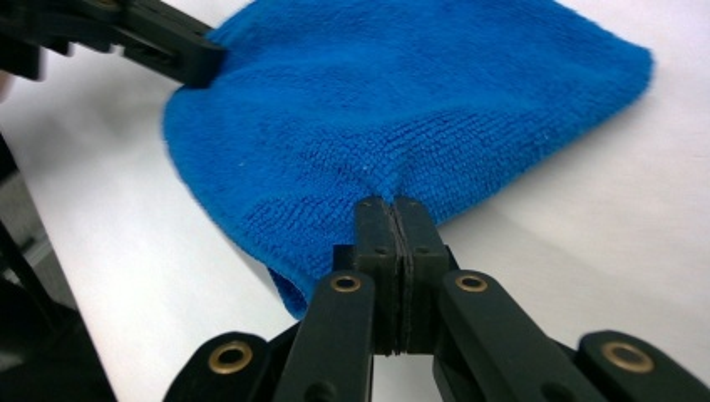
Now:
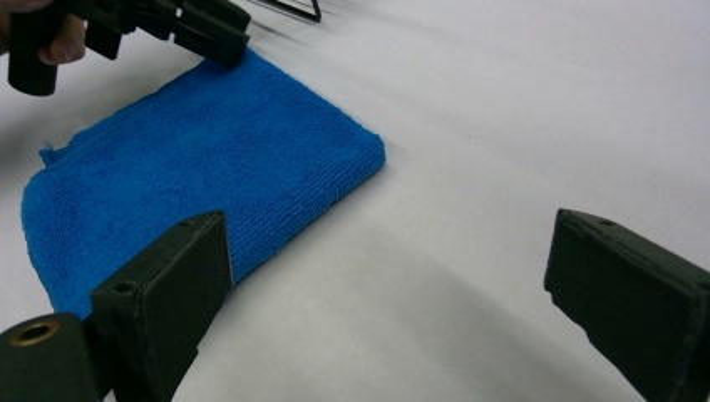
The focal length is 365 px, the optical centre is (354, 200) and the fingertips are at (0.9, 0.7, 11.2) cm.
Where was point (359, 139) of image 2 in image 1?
[619, 54]
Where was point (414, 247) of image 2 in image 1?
out of view
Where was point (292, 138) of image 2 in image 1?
[505, 53]
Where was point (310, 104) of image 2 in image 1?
[528, 6]
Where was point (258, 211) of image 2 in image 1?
[491, 131]
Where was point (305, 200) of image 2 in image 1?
[554, 127]
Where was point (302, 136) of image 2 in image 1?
[521, 50]
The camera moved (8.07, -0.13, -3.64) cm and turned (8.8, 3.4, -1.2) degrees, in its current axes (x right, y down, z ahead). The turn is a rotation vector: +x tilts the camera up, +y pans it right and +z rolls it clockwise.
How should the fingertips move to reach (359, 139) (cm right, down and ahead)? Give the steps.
Match in image 1: (619, 54)
Lens distortion: small
Corrected for the turn = (619, 54) rotated by (-8.8, -3.4, 1.2) degrees = (579, 125)
Parallax in x = 579 - 359 = 220 px
Pixels from centre = 579 - 354 = 225 px
Depth = (focal length * move right - pixels from centre * move ahead) / parallax = (365 * 8.07 - 225 * (-3.64)) / 220 = (2945.55 - (-819)) / 220 = 3764.55 / 220 = 17.1 cm
Right of the camera = (x - centre x) * depth / focal length = (359 - 354) * 17.1 / 365 = 0.2 cm
Down from the camera = (y - centre y) * depth / focal length = (139 - 200) * 17.1 / 365 = -2.9 cm
Offset = (right, down, depth) - fingertips = (0.2, -2.9, 17.1) - (0.9, 0.7, 11.2) = (-0.7, -3.6, 5.9) cm
Between the fingers? no
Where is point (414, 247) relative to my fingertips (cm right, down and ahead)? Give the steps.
Match in image 1: out of view, so can't triangulate
Depth by eye: about 15.5 cm
Right of the camera = (x - centre x) * depth / focal length = (414 - 354) * 15.5 / 365 = 2.5 cm
Down from the camera = (y - centre y) * depth / focal length = (247 - 200) * 15.5 / 365 = 2.0 cm
Offset = (right, down, depth) - fingertips = (2.5, 2.0, 15.5) - (0.9, 0.7, 11.2) = (1.6, 1.3, 4.3) cm
Between the fingers? no
